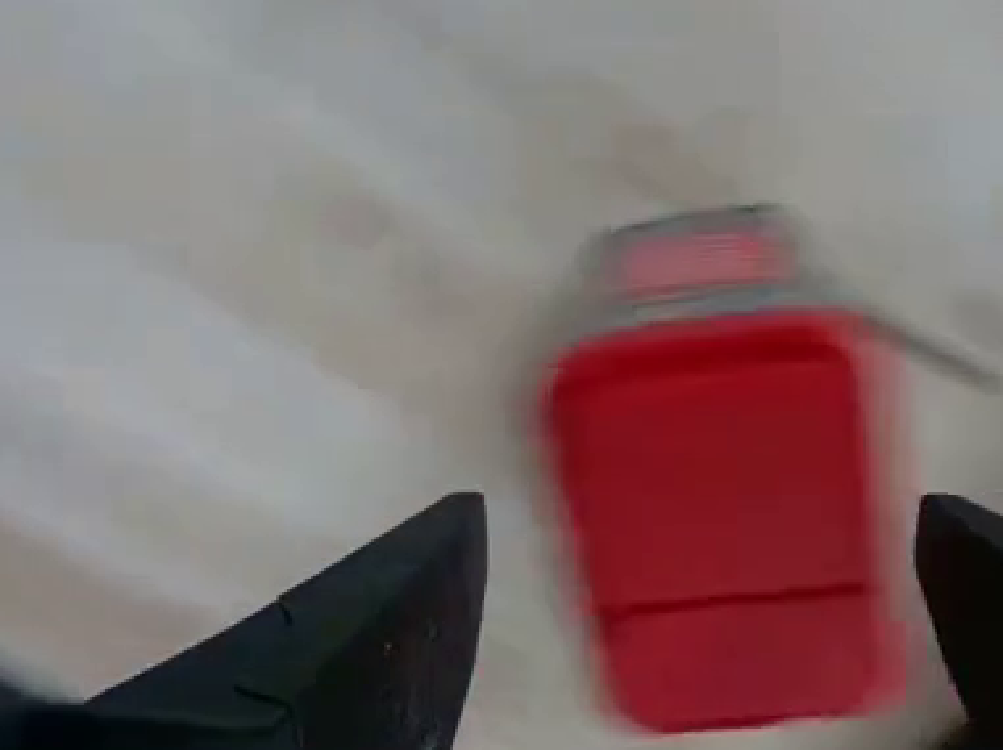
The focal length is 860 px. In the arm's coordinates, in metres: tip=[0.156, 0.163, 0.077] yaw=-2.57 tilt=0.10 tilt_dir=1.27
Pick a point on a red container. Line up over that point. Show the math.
Red container: pixel (730, 511)
Where the gripper would land: (710, 492)
Offset right in the image ~ 0.003 m
Offset up in the image ~ -0.003 m
Image right, in the arm's axes = (cos(yaw), sin(yaw)) = (cos(-2.57), sin(-2.57)) = (-0.841, -0.541)
Image up, in the arm's axes = (-sin(yaw), cos(yaw)) = (0.541, -0.841)
Move = offset right * image right + offset up * image up = 0.003 * (-0.841, -0.541) + (-0.003) * (0.541, -0.841) = (-0.004, 0.001) m
Target = tip + move = (0.156, 0.163) + (-0.004, 0.001) = (0.152, 0.164) m
Distance to move = sqrt((-0.004)**2 + 0.001**2) = 0.004 m
Already lined up (within 0.02 m)? 0.004 < 0.02, so yes
